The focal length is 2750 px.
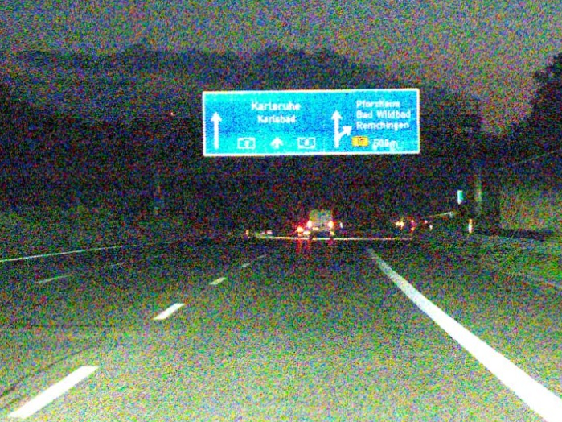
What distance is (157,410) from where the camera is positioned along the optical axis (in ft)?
66.9

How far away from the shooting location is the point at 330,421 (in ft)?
63.7

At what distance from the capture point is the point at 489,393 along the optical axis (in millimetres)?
22619

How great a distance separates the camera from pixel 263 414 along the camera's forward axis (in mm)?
19759

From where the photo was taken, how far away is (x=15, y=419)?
751 inches

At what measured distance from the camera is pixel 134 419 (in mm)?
19334
